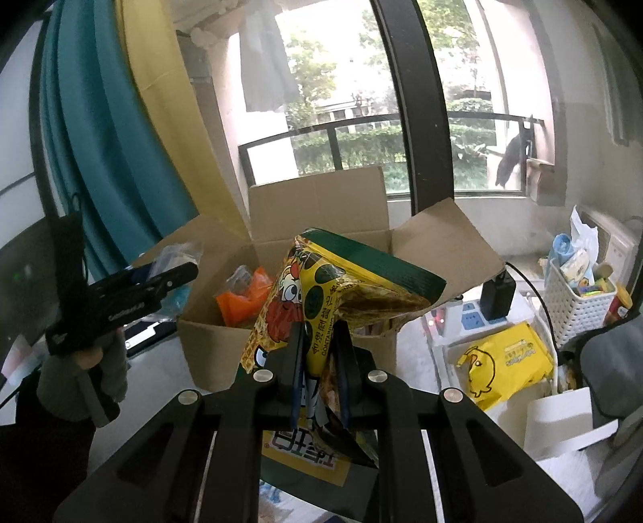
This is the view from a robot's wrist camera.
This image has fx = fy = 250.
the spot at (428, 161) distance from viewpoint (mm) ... 334
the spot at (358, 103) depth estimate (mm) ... 1466
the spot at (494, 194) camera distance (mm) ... 1509
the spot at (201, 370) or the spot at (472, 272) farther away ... spot at (201, 370)
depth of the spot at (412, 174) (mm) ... 376
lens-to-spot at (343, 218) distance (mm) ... 425
